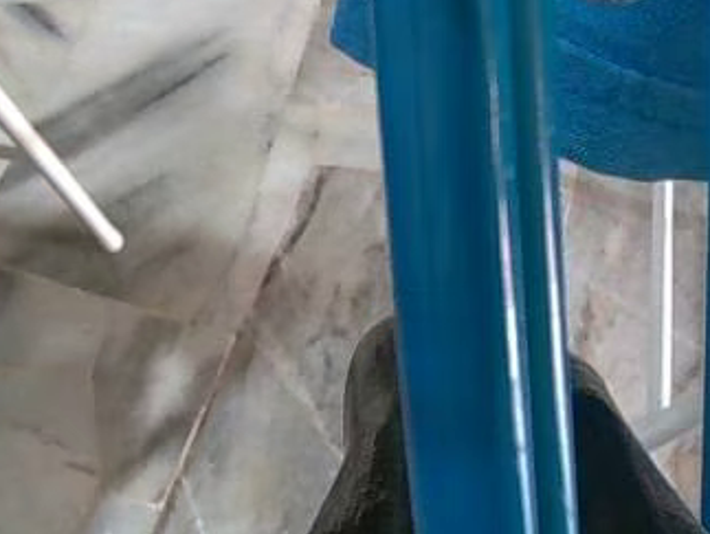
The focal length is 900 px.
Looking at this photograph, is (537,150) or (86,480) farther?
(86,480)

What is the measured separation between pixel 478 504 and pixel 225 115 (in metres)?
1.10

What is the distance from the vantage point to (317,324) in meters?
0.93

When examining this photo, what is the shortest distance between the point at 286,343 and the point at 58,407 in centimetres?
23.3

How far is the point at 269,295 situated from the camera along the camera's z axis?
3.141 ft

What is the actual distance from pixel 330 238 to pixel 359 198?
6.6cm

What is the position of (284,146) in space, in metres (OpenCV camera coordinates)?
(-0.083, -0.145, 1.088)

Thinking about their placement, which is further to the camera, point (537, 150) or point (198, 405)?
point (198, 405)

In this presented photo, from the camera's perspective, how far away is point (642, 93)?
133mm

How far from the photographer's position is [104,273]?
99.1cm

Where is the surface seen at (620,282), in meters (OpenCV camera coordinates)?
(0.287, 0.017, 0.939)

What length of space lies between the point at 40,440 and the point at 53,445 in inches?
0.56

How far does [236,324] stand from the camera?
93.9 cm

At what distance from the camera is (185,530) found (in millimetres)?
813

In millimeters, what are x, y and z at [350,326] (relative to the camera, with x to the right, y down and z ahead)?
(-3, 63, 928)

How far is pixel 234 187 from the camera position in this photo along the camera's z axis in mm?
1053

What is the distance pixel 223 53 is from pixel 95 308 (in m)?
0.41

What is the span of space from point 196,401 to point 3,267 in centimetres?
29.0

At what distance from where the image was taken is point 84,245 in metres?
1.02

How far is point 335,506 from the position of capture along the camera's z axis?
0.07m
